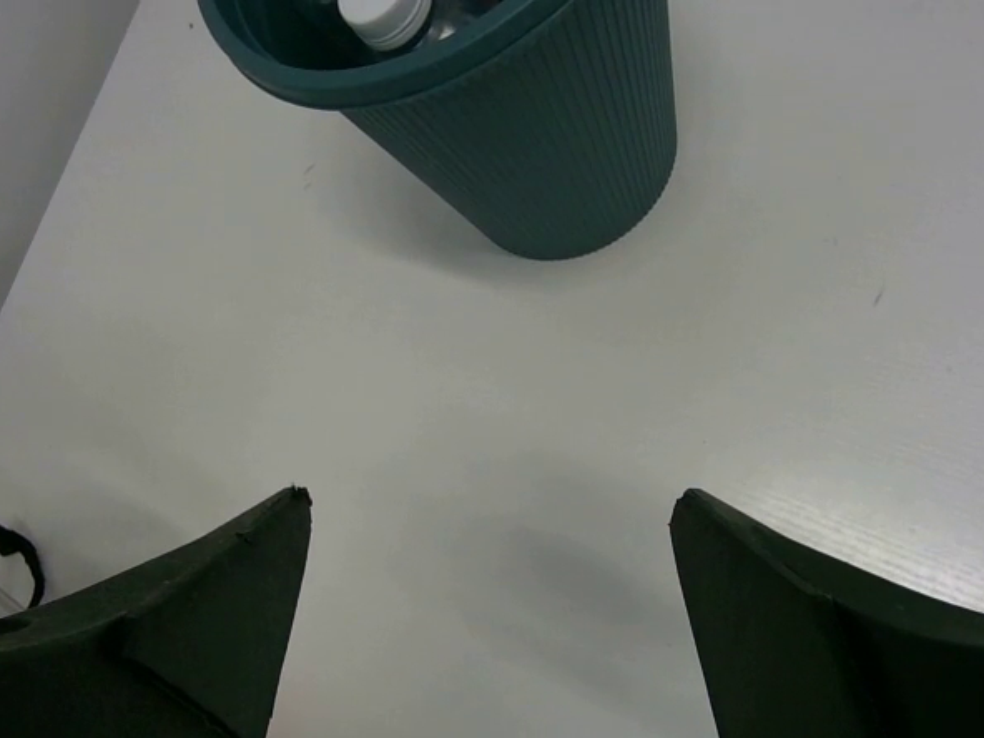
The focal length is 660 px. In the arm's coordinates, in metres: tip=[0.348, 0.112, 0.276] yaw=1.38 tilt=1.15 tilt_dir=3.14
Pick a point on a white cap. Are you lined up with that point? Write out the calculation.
White cap: at (374, 25)
Spot straight below the gripper: (671, 548)
Error right in the image ≈ -0.083 m
Error up in the image ≈ 0.223 m
Image right, in the arm's axes = (cos(yaw), sin(yaw)) = (cos(1.38), sin(1.38)) = (0.190, 0.982)
Image up, in the arm's axes = (-sin(yaw), cos(yaw)) = (-0.982, 0.190)
Move = error right × image right + error up × image up = -0.083 × (0.190, 0.982) + 0.223 × (-0.982, 0.190) = (-0.235, -0.039) m
Goal = tip + move = (0.348, 0.112) + (-0.235, -0.039) = (0.113, 0.073) m
Distance to move = √((-0.235)² + (-0.039)²) = 0.238 m
Lined up (within 0.02 m)? 0.238 ≥ 0.02, so no
